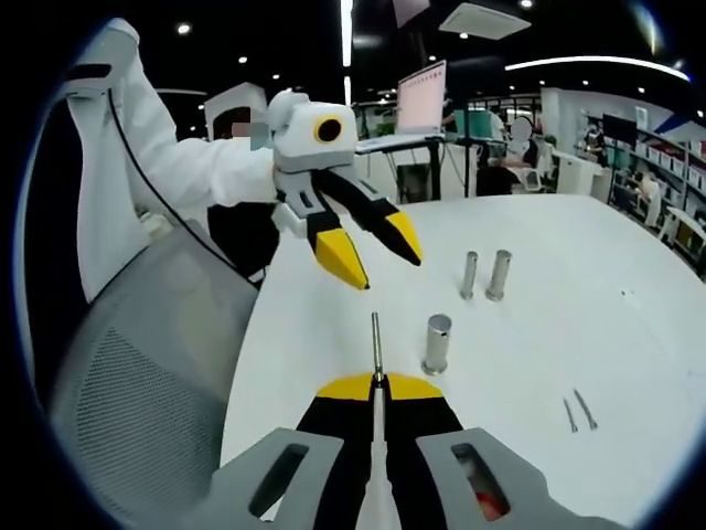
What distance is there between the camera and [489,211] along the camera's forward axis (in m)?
0.51

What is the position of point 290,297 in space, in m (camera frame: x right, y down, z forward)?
(-0.113, 0.040, 0.328)

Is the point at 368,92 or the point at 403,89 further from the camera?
the point at 368,92

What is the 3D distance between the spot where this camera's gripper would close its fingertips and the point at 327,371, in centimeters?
11.1

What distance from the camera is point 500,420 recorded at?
0.15 metres

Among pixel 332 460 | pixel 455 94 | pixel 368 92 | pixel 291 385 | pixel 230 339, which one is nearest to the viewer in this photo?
pixel 332 460

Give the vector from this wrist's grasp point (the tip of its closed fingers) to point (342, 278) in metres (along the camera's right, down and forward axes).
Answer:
(-0.021, -0.056, 0.035)

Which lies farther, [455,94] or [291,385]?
[455,94]

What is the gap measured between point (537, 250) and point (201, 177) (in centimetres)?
55.9

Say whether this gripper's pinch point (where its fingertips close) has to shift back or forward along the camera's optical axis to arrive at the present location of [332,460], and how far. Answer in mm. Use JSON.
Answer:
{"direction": "back", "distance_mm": 83}

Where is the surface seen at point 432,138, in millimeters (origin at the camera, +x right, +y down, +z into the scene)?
(175, -354, 540)

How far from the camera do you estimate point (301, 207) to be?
17.5 centimetres

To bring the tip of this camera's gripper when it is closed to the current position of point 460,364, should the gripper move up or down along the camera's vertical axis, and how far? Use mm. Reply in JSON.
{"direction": "down", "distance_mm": 31}

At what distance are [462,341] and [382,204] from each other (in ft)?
0.53

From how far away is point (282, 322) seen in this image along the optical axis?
0.935 feet

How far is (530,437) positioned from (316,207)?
0.27 metres

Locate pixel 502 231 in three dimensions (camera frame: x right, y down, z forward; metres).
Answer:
(0.276, -0.080, 0.418)

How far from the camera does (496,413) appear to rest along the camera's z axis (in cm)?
15.2

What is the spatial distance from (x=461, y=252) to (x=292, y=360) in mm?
307

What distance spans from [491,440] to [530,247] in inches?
16.46

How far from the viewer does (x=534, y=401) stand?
14.8cm

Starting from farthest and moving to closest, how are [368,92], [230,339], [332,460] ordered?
1. [368,92]
2. [230,339]
3. [332,460]

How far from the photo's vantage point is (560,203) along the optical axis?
1.772ft

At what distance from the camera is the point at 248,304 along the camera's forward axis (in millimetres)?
322

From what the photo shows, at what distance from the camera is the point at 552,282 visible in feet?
0.90

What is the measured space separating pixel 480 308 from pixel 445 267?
9.7cm

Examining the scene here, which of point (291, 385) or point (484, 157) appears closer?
point (291, 385)
